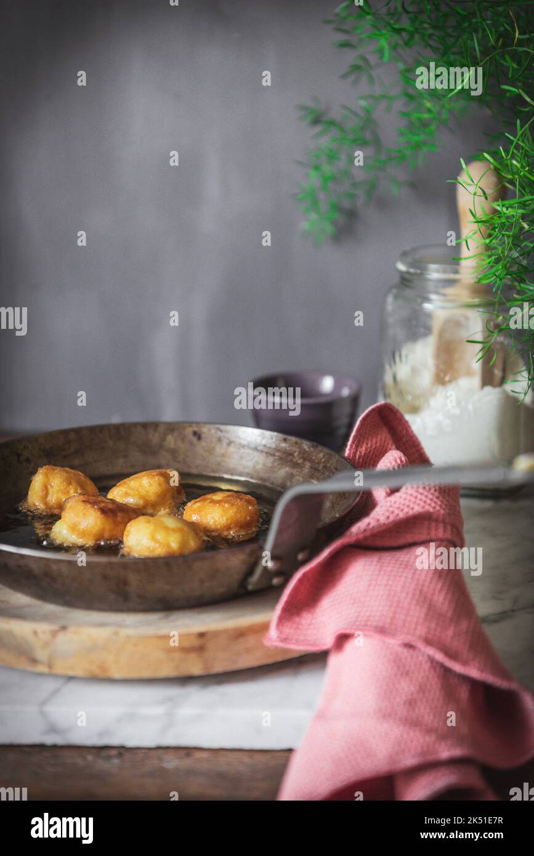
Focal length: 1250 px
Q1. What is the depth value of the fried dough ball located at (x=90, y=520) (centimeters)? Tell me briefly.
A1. Maybe 73.7 centimetres.

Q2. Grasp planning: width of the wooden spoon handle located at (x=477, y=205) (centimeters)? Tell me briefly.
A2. The wooden spoon handle located at (x=477, y=205): about 2.9 centimetres.

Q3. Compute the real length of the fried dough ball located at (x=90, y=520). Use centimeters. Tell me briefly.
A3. Roughly 5.3 centimetres.

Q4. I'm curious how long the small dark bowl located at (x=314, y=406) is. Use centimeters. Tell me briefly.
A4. Estimated 8.2 centimetres.

